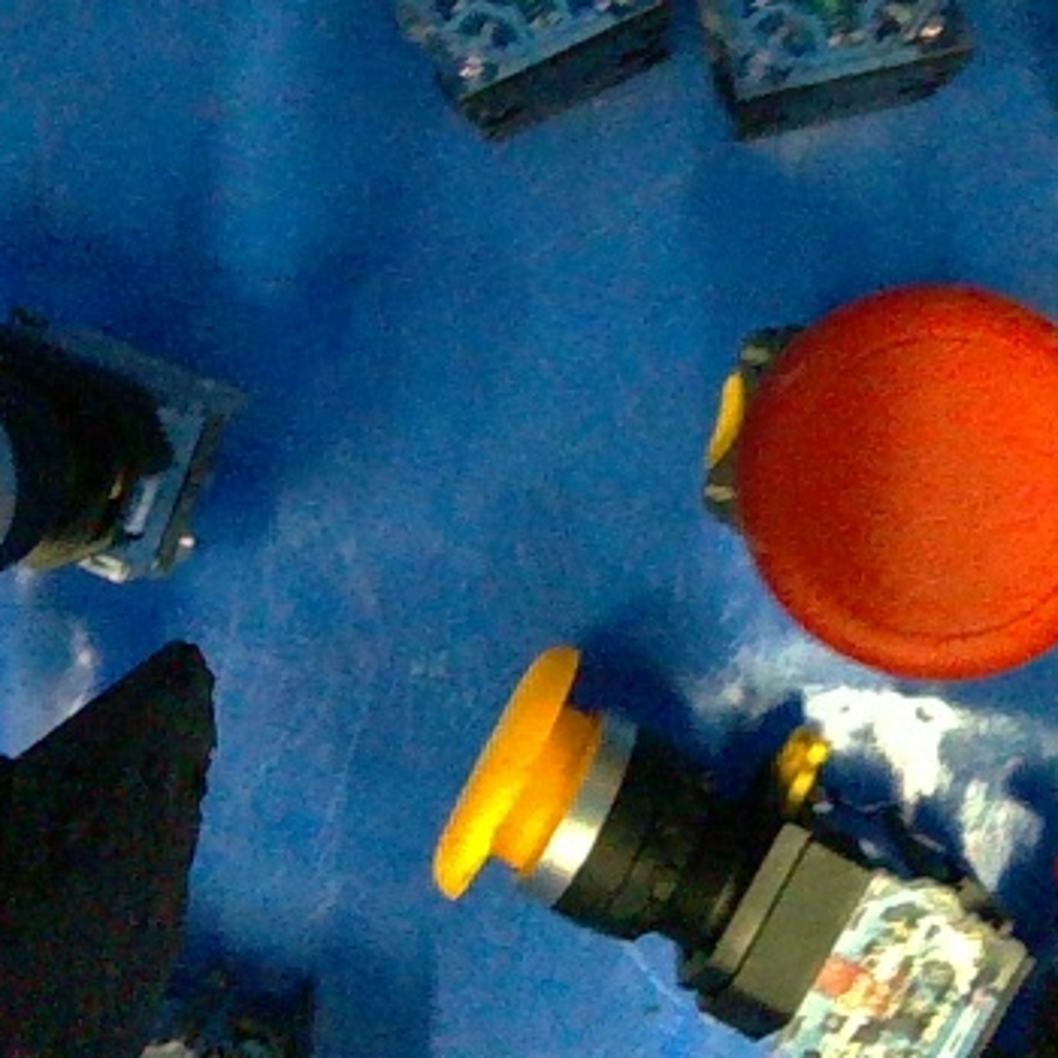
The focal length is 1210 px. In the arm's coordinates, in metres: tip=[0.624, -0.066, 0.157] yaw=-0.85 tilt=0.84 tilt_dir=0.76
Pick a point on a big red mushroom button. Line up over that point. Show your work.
Big red mushroom button: pixel (932, 482)
Where the gripper would land: (658, 729)
Error right in the image ~ 0.024 m
Error up in the image ~ 0.019 m
Image right, in the arm's axes = (cos(yaw), sin(yaw)) = (cos(-0.85), sin(-0.85)) = (0.660, -0.751)
Image up, in the arm's axes = (-sin(yaw), cos(yaw)) = (0.751, 0.660)
Move = error right * image right + error up * image up = 0.024 * (0.660, -0.751) + 0.019 * (0.751, 0.660) = (0.030, -0.005) m
Goal = tip + move = (0.624, -0.066) + (0.030, -0.005) = (0.654, -0.071) m
Distance to move = sqrt(0.030**2 + (-0.005)**2) = 0.030 m
Lined up before moving (within 0.02 m)? 0.030 >= 0.02, so no
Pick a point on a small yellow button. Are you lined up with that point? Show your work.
Small yellow button: pixel (521, 778)
Where the gripper would land: (658, 729)
Error right in the image ~ -0.018 m
Error up in the image ~ -0.007 m
Image right, in the arm's axes = (cos(yaw), sin(yaw)) = (cos(-0.85), sin(-0.85)) = (0.660, -0.751)
Image up, in the arm's axes = (-sin(yaw), cos(yaw)) = (0.751, 0.660)
Move = error right * image right + error up * image up = -0.018 * (0.660, -0.751) + (-0.007) * (0.751, 0.660) = (-0.017, 0.009) m
Goal = tip + move = (0.624, -0.066) + (-0.017, 0.009) = (0.607, -0.057) m
Distance to move = sqrt((-0.017)**2 + 0.009**2) = 0.019 m
Lined up (within 0.02 m)? 0.019 < 0.02, so yes
